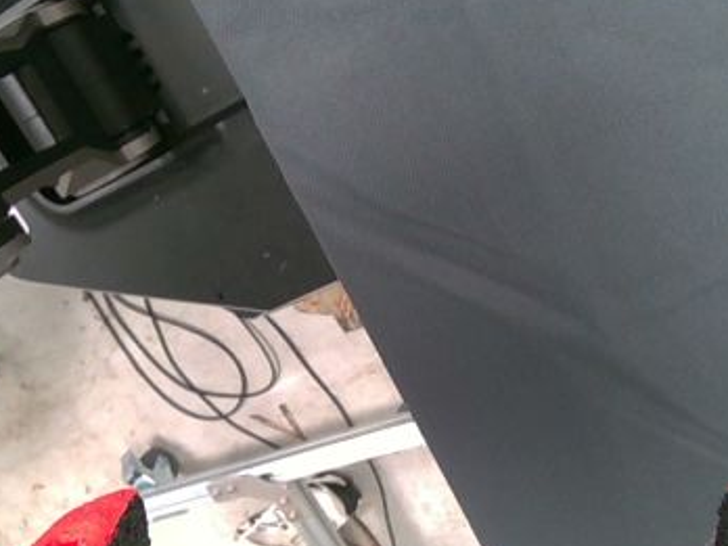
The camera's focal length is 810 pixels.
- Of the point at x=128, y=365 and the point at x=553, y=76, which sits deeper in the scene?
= point at x=128, y=365
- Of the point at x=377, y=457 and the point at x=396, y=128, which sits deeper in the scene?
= point at x=377, y=457
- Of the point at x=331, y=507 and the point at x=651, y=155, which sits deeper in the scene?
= point at x=331, y=507
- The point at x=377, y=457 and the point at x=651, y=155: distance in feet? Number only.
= 4.3
